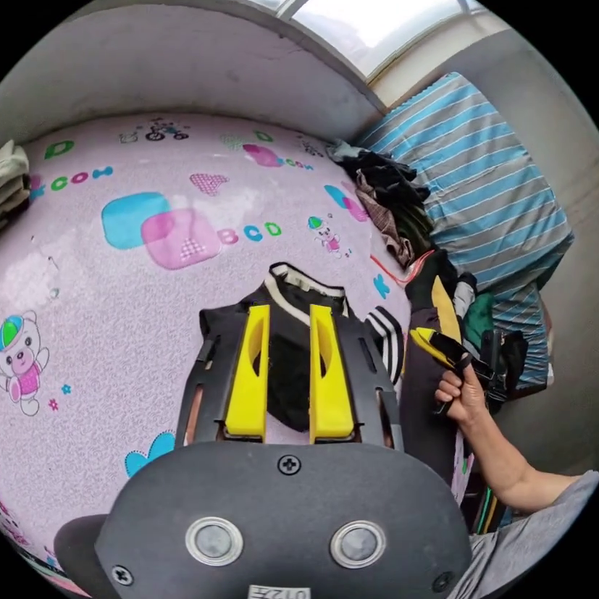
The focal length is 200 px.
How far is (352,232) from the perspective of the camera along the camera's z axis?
0.788 metres

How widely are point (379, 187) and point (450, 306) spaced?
680mm

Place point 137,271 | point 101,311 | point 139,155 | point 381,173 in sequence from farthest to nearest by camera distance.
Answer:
point 381,173
point 139,155
point 137,271
point 101,311

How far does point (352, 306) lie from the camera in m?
0.589

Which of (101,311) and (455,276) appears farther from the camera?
(455,276)

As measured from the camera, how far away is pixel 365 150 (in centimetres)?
106.4

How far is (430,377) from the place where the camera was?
1.673 ft

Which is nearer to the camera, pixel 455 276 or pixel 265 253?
pixel 265 253

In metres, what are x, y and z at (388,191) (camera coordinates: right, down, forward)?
(0.435, -0.519, 0.863)

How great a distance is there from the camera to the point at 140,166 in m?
0.365

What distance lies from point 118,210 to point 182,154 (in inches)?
11.44

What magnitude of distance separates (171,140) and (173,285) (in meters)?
0.541

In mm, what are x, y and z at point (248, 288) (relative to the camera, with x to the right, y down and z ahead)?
(-105, -23, 413)

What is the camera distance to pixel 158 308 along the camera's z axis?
29.5cm

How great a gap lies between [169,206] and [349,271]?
1.780ft

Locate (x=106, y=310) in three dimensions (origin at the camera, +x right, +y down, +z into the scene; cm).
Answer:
(-31.4, 1.3, 23.9)

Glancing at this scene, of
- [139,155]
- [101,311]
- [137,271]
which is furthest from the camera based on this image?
[139,155]

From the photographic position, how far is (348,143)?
4.388 feet

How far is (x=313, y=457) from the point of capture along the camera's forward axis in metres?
0.046

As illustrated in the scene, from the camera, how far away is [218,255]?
1.321ft

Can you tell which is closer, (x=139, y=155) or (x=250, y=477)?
(x=250, y=477)

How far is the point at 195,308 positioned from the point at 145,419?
0.208 metres

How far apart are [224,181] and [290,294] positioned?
37.9cm
